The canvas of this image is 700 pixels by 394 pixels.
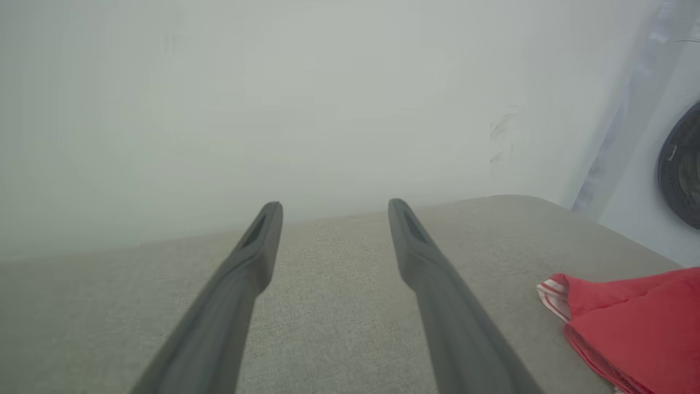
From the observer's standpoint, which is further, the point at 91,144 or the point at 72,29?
the point at 91,144

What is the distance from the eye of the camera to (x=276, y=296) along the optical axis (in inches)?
10.54

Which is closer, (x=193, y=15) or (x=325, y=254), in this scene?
(x=325, y=254)

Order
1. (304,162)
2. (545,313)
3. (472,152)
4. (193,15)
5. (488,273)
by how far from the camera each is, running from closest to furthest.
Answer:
1. (545,313)
2. (488,273)
3. (193,15)
4. (304,162)
5. (472,152)

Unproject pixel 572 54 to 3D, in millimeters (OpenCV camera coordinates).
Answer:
(601, -359, 695)

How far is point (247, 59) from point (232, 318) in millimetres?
477

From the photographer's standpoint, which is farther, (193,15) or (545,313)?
(193,15)

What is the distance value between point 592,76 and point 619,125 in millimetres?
211

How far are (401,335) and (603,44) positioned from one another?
983 mm

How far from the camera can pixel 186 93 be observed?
433 millimetres

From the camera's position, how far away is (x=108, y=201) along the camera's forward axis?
45.3 cm

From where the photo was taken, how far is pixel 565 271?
331 mm

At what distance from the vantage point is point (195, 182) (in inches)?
19.37

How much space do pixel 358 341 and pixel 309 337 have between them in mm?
42

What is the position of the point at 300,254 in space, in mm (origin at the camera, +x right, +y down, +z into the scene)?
(-61, 84, 336)

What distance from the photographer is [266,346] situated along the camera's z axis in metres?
0.219

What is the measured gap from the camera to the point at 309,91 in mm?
501

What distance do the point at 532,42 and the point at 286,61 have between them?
23.57 inches

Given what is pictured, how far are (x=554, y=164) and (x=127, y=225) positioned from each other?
115.4 centimetres

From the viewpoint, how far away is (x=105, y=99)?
1.302 ft

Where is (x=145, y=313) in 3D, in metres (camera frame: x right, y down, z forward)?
(-0.189, 0.117, 0.241)

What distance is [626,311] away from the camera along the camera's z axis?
0.241 metres

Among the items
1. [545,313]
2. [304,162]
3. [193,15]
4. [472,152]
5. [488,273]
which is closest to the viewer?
[545,313]
